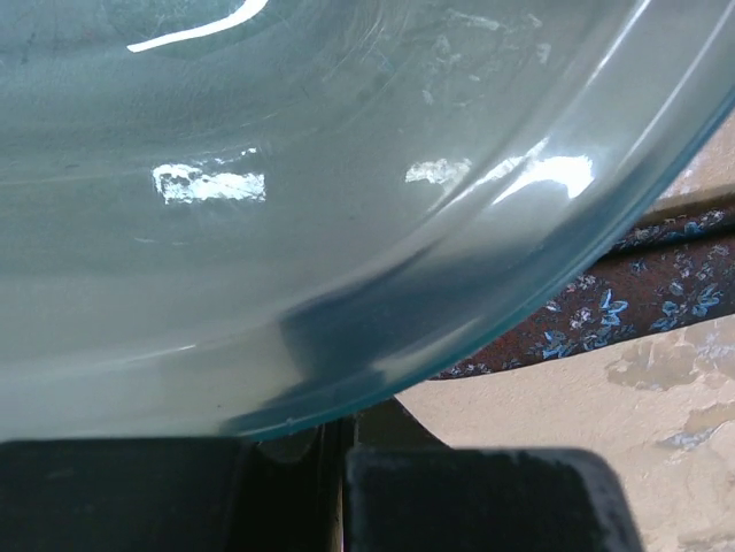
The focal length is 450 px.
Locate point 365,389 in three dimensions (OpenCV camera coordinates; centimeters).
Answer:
(-0.2, 2.5, 10.4)

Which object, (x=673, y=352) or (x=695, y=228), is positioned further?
(x=673, y=352)

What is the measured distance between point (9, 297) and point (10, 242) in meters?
0.02

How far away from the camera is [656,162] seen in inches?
4.93

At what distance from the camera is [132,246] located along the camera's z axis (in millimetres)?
130

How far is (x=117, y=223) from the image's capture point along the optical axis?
12.6 centimetres

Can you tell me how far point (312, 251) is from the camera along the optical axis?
134 mm

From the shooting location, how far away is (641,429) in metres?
0.18

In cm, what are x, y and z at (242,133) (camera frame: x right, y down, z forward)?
(-3.4, -3.8, 11.6)

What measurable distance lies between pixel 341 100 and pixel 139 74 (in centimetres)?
4.9

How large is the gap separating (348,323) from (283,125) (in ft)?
0.21

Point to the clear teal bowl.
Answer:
(287, 207)

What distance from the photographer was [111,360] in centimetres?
14.9

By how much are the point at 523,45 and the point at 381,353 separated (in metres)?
0.10

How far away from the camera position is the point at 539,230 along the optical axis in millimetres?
134

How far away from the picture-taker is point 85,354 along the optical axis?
0.484 ft

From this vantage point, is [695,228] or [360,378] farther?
[695,228]

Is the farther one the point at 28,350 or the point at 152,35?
the point at 28,350
